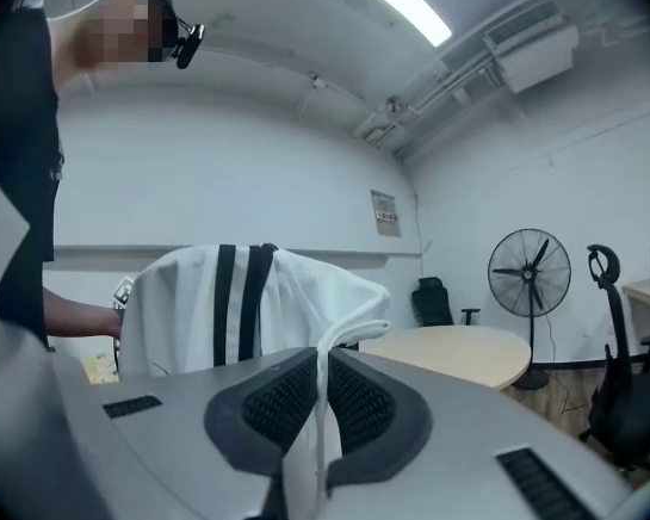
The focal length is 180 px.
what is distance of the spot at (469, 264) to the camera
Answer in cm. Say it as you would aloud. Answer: One hundred seventy-seven centimetres
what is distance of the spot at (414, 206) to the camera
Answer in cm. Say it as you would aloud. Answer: Two hundred thirty-eight centimetres
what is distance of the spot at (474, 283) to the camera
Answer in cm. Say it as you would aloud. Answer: One hundred seventy-one centimetres
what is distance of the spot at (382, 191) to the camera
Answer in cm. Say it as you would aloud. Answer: Two hundred nine centimetres
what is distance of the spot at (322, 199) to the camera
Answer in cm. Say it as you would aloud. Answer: One hundred sixty-two centimetres
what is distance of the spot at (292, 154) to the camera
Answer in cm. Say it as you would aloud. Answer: One hundred fifty-five centimetres
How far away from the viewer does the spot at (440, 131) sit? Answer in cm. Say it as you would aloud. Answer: One hundred ninety-one centimetres
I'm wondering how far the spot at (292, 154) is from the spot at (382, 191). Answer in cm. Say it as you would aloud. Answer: One hundred fifteen centimetres
